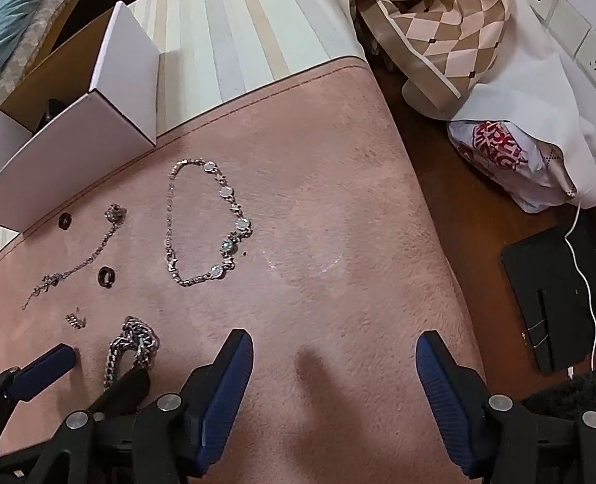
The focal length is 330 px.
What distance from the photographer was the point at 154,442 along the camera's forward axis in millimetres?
61

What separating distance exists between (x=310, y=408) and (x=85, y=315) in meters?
0.16

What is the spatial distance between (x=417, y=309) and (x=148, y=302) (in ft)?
0.48

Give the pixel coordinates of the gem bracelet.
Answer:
[206, 224]

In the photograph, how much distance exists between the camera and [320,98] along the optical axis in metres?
0.19

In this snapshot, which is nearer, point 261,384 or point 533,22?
point 261,384

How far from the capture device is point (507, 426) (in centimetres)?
5.7

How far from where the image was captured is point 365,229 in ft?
0.53

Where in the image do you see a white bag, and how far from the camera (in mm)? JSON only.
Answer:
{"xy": [526, 143], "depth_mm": 398}

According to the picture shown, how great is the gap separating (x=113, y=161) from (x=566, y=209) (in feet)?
2.38

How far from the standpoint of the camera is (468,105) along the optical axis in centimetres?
49.6

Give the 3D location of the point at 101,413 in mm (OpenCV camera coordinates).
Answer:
(-88, 73, 114)

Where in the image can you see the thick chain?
[133, 346]

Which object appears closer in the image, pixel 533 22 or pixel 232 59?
pixel 232 59

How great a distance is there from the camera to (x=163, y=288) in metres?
0.18

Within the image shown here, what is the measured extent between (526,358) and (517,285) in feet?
0.45

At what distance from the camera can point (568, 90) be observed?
39.2 cm

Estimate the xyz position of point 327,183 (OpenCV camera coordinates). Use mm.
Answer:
(15, -31, 174)

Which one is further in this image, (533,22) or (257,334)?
(533,22)

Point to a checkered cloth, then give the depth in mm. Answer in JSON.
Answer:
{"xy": [434, 7], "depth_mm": 510}

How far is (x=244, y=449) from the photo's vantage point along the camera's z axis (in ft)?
0.47
